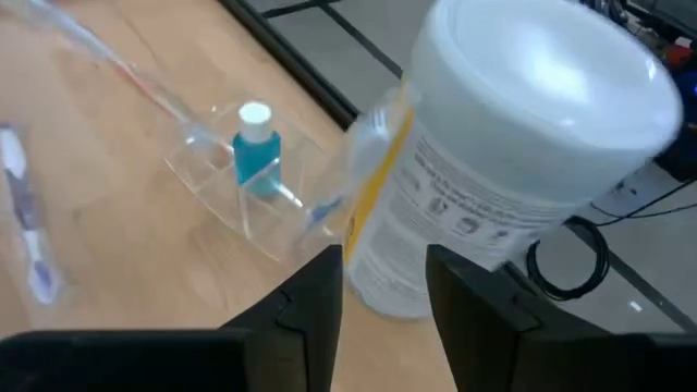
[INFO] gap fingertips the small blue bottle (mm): 176
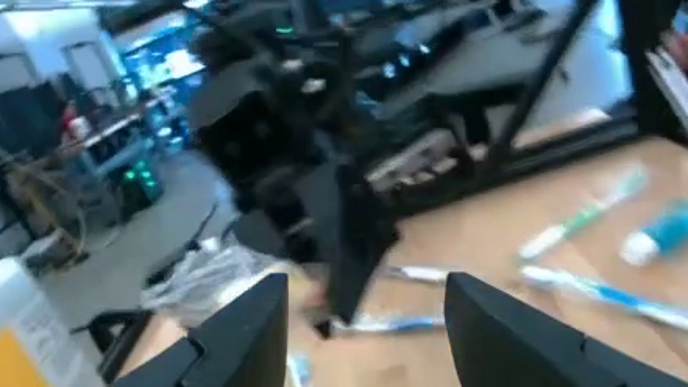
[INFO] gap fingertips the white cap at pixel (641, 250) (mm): 423
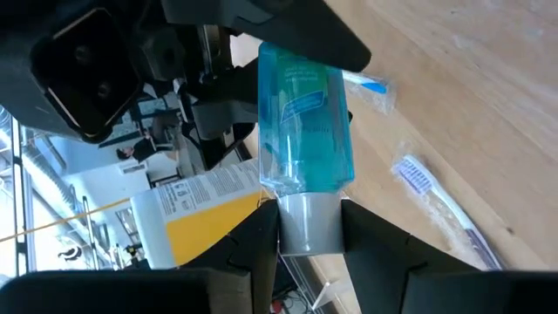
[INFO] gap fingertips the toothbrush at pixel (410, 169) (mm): 134
